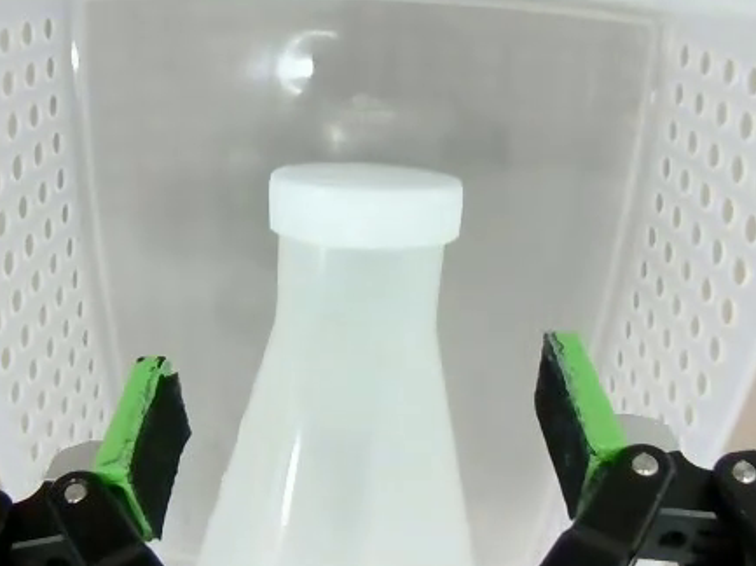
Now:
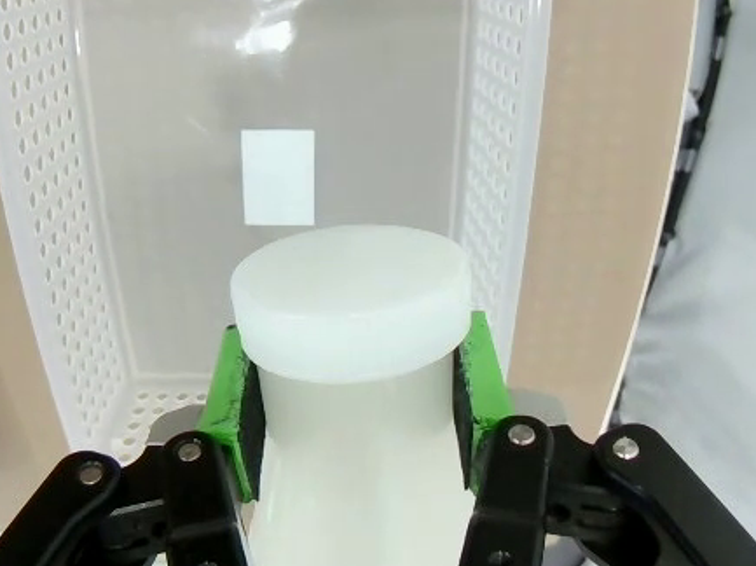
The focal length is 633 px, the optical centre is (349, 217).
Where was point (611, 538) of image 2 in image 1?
on the gripper
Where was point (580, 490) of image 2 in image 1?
on the gripper
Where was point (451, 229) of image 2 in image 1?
hidden
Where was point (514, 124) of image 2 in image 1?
[709, 370]
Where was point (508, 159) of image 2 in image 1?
[688, 406]
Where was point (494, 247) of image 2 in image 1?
hidden
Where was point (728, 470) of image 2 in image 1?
out of view
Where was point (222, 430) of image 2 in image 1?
on the gripper
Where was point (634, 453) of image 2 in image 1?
on the gripper
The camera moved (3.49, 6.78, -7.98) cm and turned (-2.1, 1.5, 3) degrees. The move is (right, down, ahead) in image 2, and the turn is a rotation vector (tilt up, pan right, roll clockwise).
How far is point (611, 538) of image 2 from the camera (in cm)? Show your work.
In image 1: it moves with the camera, so can't triangulate
Depth by eye ≈ 9.3 cm
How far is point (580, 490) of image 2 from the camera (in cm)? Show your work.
In image 1: it moves with the camera, so can't triangulate
Depth by eye ≈ 9.5 cm
